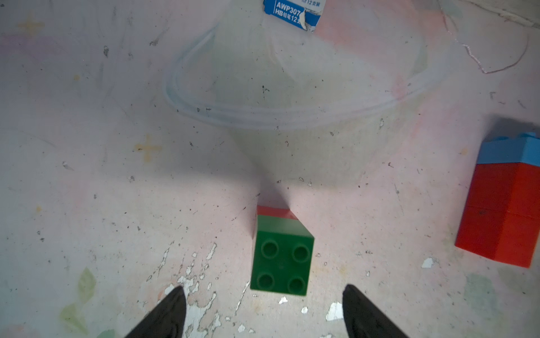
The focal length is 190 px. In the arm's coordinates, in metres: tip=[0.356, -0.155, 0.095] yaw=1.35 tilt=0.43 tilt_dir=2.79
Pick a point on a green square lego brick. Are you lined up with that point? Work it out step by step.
Green square lego brick: at (283, 241)
Spot straight below the gripper: (263, 284)
Gap right in the picture ≈ 0.011 m
Gap up in the picture ≈ 0.021 m
Picture right, in the arm's axes = (cos(yaw), sin(yaw)) = (cos(1.35), sin(1.35)) = (0.219, 0.976)
Picture up, in the arm's axes = (-sin(yaw), cos(yaw)) = (-0.976, 0.219)
Move = gap right × picture right + gap up × picture up = 0.011 × (0.219, 0.976) + 0.021 × (-0.976, 0.219) = (-0.018, 0.015) m
Target = tip + move = (0.356, -0.155) + (-0.018, 0.015) = (0.338, -0.140) m
Length of the move = √((-0.018)² + 0.015²) = 0.023 m
Lined up (within 0.02 m)? 0.023 ≥ 0.02, so no
